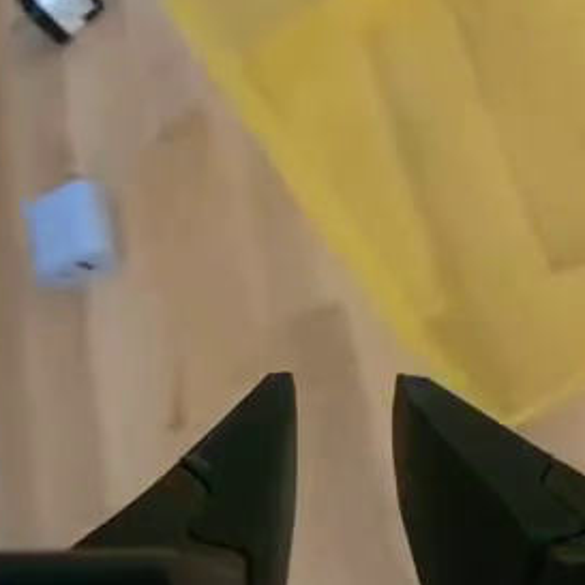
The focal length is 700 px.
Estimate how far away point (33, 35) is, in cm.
44.7
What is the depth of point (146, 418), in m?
0.33
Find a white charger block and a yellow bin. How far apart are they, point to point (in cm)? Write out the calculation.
White charger block: pixel (67, 213), depth ≈ 36.0 cm
Yellow bin: pixel (566, 99), depth ≈ 29.7 cm
Gap in the image plane ≈ 23.7 cm
Depth gap = 36.0 - 29.7 = 6.3 cm
Distance = √(gap in the image plane² + depth gap²) = √(23.7² + 6.3²) = 24.5 cm
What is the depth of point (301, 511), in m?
0.28
